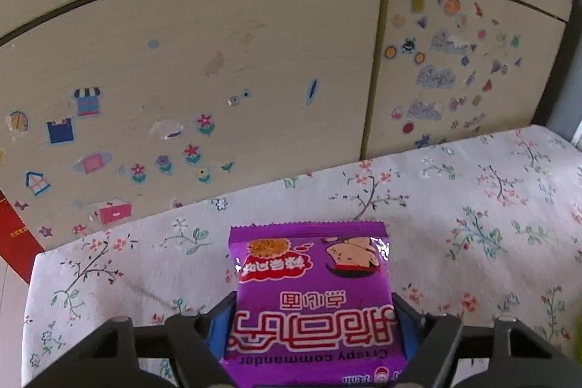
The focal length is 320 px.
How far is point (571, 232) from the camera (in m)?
0.19
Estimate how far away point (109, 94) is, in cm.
13.2
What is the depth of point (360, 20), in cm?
16.1
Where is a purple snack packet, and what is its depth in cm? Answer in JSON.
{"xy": [315, 315], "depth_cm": 11.9}
